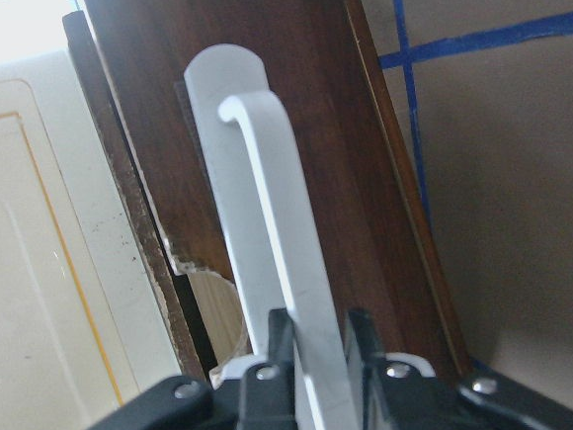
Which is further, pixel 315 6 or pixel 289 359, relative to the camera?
pixel 315 6

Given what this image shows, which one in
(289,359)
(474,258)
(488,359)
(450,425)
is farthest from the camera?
(488,359)

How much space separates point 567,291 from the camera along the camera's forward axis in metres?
0.260

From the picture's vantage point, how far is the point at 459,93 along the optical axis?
28.6 centimetres

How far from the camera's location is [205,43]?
303mm

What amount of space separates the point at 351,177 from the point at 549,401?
0.249 meters

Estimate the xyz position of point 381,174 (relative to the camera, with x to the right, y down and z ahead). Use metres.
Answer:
(0.071, -0.030, 0.344)

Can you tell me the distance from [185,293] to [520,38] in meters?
0.241

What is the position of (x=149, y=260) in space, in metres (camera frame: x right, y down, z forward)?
(-0.086, 0.029, 0.292)

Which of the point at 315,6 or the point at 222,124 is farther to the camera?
the point at 315,6

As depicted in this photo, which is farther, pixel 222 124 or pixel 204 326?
pixel 204 326

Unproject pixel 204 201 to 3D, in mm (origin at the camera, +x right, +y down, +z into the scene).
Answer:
(-52, -9, 298)

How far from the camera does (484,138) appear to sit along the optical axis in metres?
0.280

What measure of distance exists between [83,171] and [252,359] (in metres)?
0.210

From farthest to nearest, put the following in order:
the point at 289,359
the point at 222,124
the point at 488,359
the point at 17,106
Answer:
1. the point at 488,359
2. the point at 17,106
3. the point at 222,124
4. the point at 289,359

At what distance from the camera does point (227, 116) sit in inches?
6.14

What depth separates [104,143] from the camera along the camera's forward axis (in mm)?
290

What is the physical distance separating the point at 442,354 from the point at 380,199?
128mm

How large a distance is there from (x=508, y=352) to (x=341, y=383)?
0.226 m

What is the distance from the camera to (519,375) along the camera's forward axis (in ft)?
1.047

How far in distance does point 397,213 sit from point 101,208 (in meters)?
0.207

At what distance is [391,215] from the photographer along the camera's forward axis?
34.5 centimetres

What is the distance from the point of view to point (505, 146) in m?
0.267
